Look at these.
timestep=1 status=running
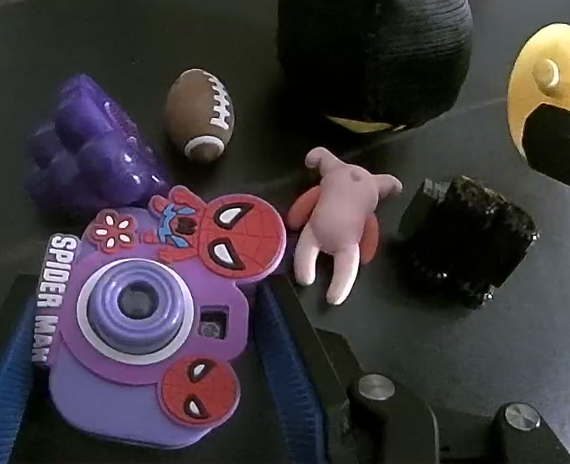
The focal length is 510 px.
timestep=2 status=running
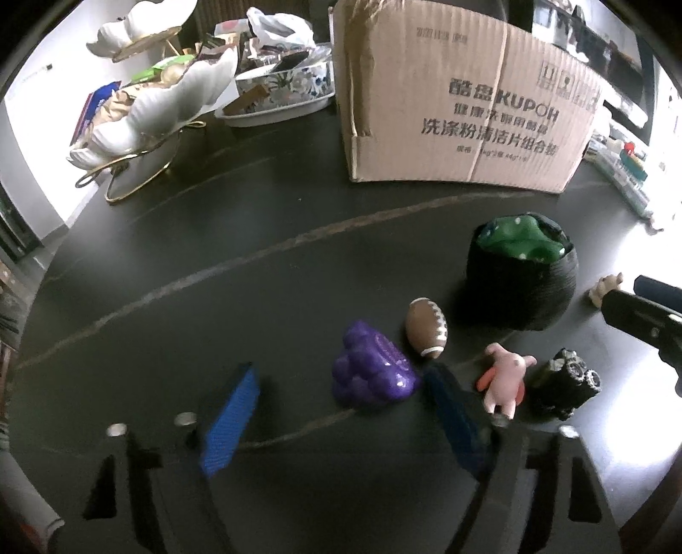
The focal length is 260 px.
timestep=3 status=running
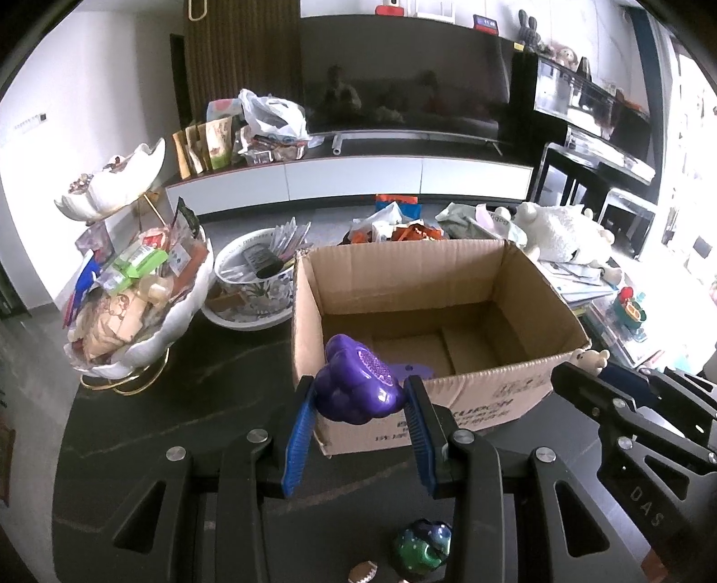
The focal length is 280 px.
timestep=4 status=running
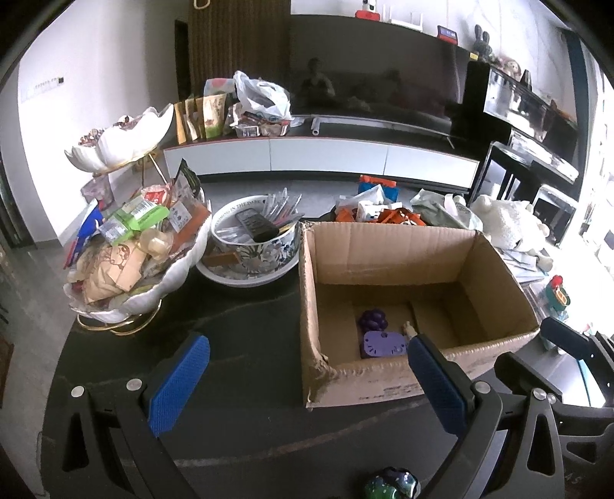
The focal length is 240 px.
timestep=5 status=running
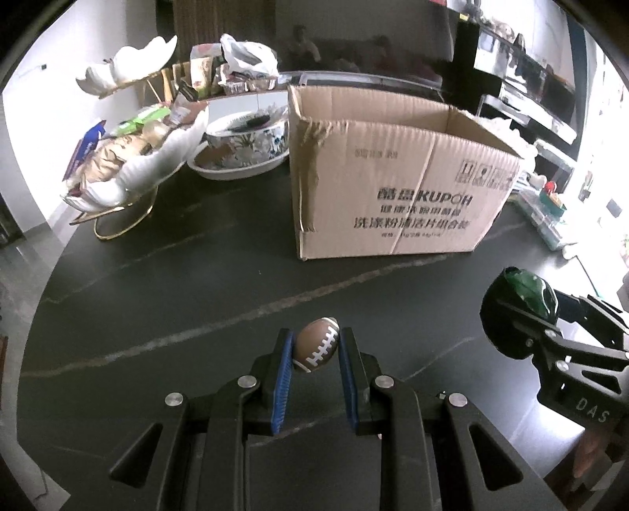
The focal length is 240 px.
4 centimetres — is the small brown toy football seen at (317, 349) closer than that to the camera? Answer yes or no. no
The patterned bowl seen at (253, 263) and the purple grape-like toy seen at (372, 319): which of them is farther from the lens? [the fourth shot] the patterned bowl
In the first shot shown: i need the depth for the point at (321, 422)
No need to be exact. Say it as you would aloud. eight centimetres
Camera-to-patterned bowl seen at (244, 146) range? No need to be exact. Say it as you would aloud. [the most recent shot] thirty-three centimetres
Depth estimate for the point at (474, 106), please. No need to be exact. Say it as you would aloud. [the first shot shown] nineteen centimetres
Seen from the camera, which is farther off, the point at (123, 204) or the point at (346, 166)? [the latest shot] the point at (123, 204)
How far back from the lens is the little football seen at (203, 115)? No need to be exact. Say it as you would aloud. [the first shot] fourteen centimetres
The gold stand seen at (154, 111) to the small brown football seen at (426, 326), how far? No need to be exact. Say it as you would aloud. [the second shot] thirty centimetres
